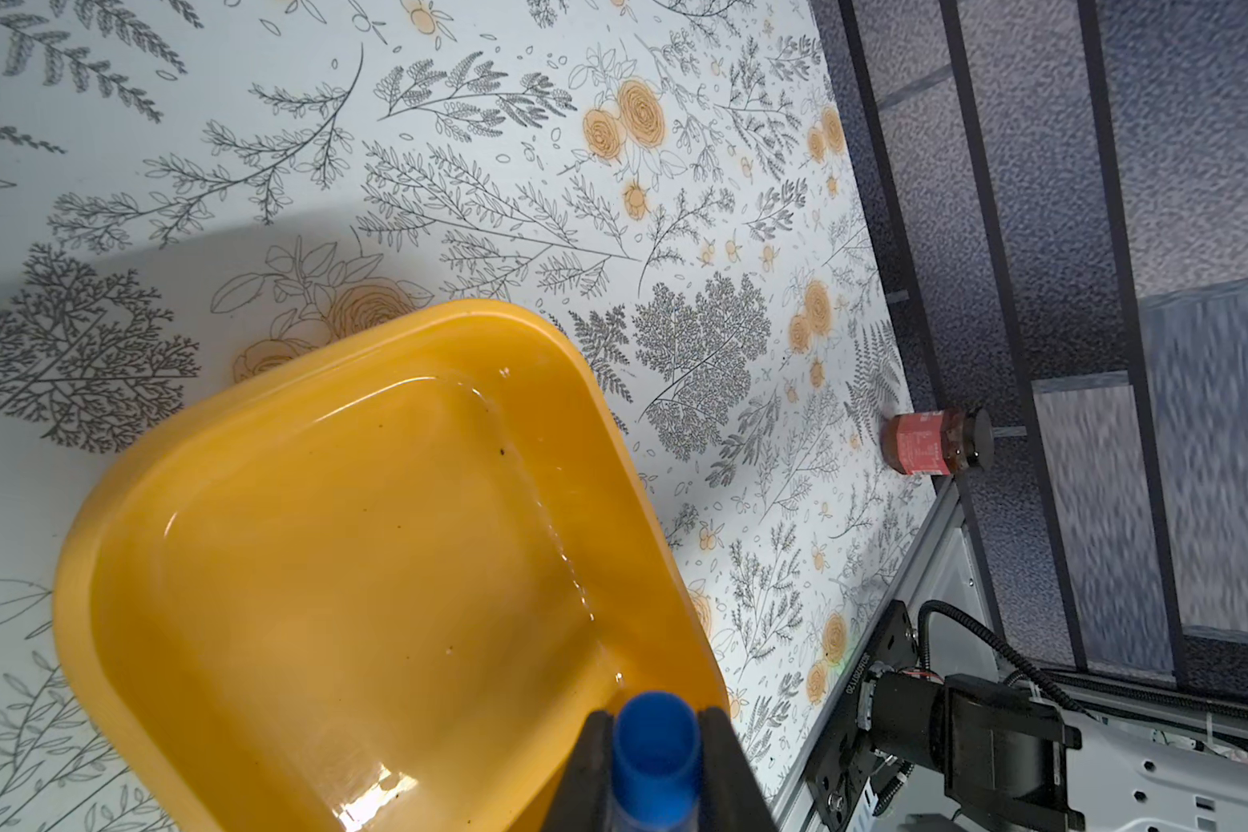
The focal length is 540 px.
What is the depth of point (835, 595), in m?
0.461
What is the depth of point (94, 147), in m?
0.172
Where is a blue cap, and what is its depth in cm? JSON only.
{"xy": [659, 727], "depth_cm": 8.3}
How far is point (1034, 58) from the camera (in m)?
0.462
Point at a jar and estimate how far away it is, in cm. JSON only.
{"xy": [931, 443], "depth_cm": 49.3}
